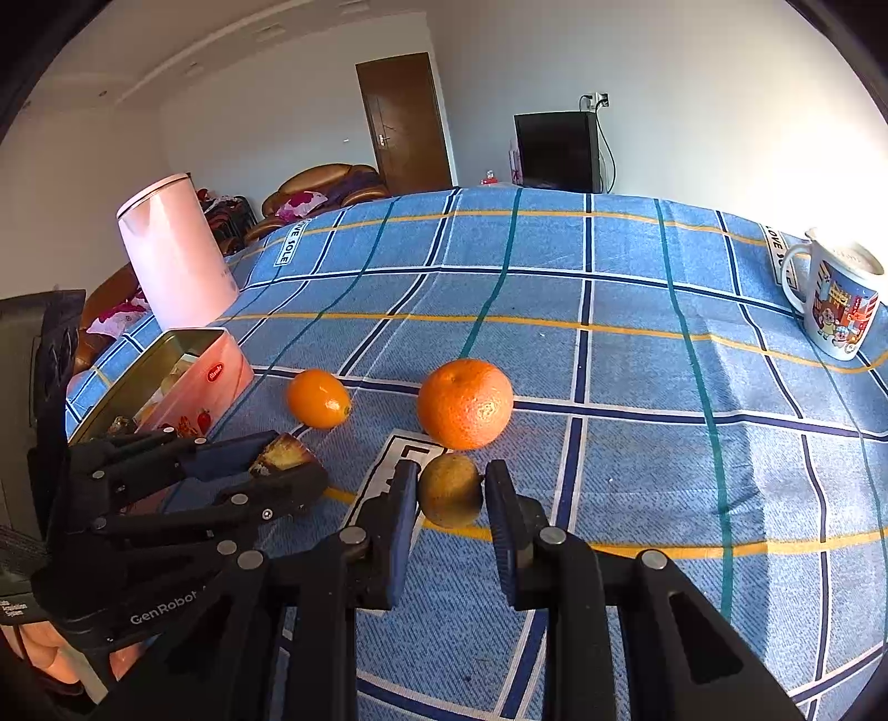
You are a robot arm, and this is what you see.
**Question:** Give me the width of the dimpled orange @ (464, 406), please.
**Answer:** 4.3 cm

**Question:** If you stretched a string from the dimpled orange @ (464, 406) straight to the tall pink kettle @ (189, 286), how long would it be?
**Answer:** 41.5 cm

